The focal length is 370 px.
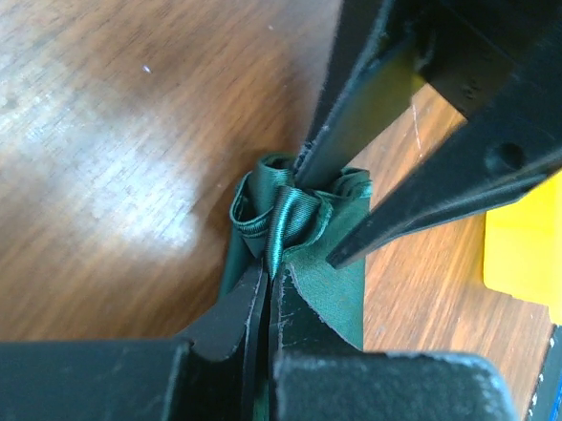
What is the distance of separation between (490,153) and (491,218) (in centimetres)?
22.3

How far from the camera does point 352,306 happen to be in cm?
18.1

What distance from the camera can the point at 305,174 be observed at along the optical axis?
0.458 ft

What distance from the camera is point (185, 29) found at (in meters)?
0.136

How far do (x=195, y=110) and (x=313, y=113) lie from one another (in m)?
0.059

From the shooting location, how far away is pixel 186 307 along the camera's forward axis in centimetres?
14.3

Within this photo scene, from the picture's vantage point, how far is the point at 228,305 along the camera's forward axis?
0.096m

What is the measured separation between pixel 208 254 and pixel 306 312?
0.214 feet

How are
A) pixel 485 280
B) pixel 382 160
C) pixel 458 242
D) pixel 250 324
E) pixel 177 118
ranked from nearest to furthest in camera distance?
pixel 250 324
pixel 177 118
pixel 382 160
pixel 458 242
pixel 485 280

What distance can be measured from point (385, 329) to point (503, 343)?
179 mm

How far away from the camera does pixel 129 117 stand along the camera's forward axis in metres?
0.126

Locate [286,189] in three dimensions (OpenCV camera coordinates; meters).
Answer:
(0.002, -0.007, 0.126)

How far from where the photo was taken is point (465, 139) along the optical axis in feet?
0.300

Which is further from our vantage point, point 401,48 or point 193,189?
point 193,189

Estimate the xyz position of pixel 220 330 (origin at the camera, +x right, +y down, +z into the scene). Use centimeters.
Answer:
(-1.3, 2.6, 8.1)

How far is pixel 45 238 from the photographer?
0.114 meters

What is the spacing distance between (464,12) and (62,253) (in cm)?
14.0

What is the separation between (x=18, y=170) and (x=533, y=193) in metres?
0.288

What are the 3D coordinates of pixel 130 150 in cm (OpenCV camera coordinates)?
(-5.1, -2.0, 12.7)

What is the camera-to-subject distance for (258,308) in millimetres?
96

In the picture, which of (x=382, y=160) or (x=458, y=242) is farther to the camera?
(x=458, y=242)

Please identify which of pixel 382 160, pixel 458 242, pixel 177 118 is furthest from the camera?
pixel 458 242
